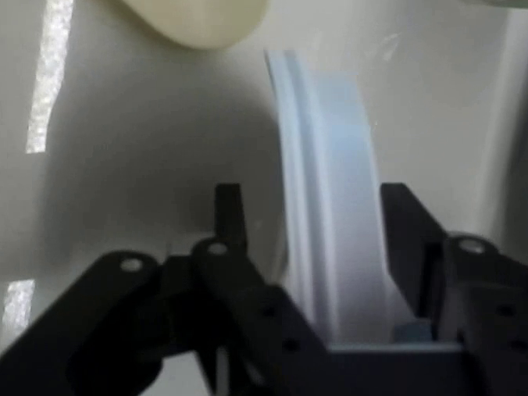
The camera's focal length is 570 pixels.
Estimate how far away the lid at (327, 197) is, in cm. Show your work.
Physical size: about 2.5 cm
Edge pixels: (285, 207), (379, 186)
Apparent size = sqrt((379 - 285)^2 + (207 - 186)^2) = 96 px
Depth = focal length * physical size / apparent size = 570 * 2.5 / 96 = 14.8 cm
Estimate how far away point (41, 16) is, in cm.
13.6
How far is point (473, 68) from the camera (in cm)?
24.0
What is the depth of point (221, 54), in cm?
16.7
